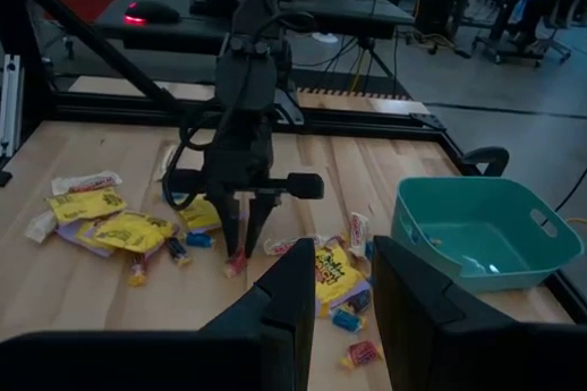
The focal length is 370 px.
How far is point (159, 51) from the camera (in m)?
0.89
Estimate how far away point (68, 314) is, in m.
0.36
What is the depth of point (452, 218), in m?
0.54
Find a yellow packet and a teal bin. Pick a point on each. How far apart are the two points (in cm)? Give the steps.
Yellow packet: at (90, 204), depth ≈ 45.1 cm
Teal bin: at (473, 222), depth ≈ 54.6 cm
Difference in the image plane ≈ 51.6 cm
Depth difference = 54.6 − 45.1 = 9.5 cm
Straight-line distance = √(difference in the image plane² + depth difference²) = √(51.6² + 9.5²) = 52.5 cm
